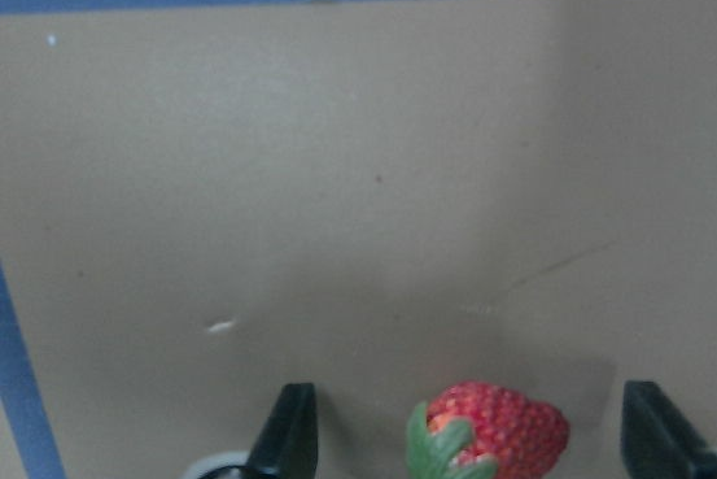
**Question:** What is the Euclidean distance from the gripper fingertips to the red strawberry in m? Just the number.
**Answer:** 0.025

